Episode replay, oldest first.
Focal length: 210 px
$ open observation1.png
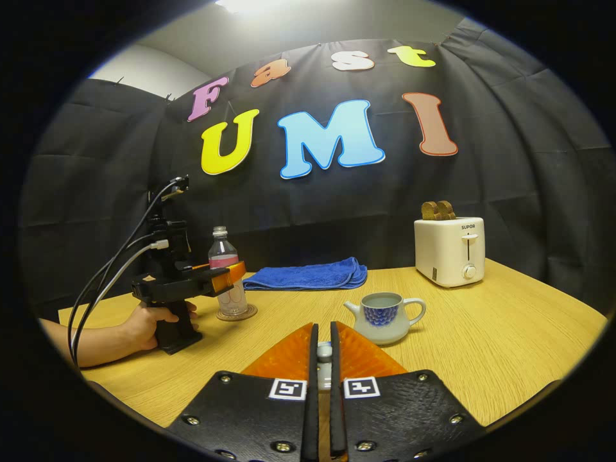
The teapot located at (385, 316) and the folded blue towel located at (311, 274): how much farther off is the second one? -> 0.351 metres
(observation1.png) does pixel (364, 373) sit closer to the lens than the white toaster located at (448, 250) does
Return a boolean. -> True
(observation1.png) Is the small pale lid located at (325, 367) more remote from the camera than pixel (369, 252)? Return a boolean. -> False
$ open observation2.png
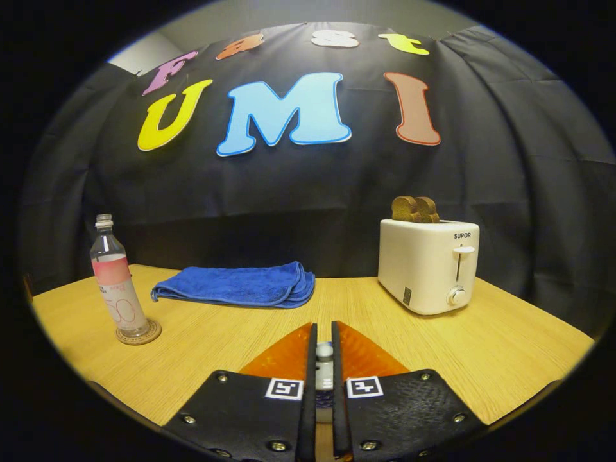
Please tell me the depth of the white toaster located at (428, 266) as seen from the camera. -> 0.257 metres
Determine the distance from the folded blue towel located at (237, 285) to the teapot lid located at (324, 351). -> 0.348 metres
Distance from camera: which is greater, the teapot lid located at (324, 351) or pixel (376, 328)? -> Pixel (376, 328)
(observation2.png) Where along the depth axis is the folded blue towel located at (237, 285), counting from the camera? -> 0.402 metres
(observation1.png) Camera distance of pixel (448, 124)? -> 0.512 metres
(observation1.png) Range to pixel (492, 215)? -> 0.480 metres
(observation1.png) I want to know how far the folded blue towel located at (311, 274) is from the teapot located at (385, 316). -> 0.361 metres
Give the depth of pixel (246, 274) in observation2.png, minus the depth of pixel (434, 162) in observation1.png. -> -0.072 metres
